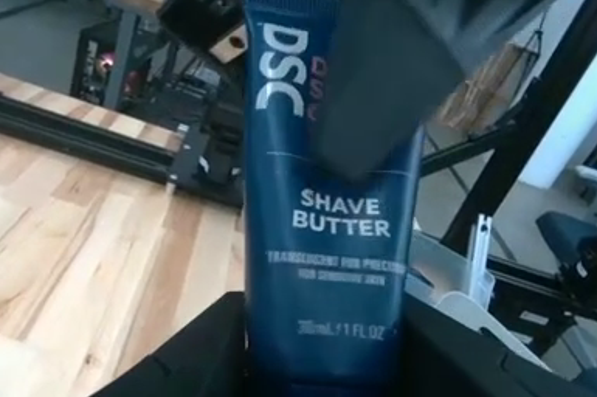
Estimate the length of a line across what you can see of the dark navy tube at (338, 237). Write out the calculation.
Physical span ≈ 2.9 cm
Opposite edges: (247, 236), (409, 239)
Span in pixels = √((409 - 247)² + (239 - 236)²) = 162 px
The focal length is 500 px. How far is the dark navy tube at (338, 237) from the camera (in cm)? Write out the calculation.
Depth = focal length × physical span / span in pixels = 500 × 2.9 / 162 = 9.0 cm
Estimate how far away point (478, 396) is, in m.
0.07
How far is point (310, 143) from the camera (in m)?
0.09
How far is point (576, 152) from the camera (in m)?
4.16
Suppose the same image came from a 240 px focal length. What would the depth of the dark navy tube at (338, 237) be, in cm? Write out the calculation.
Depth = focal length × physical span / span in pixels = 240 × 2.9 / 162 = 4.3 cm
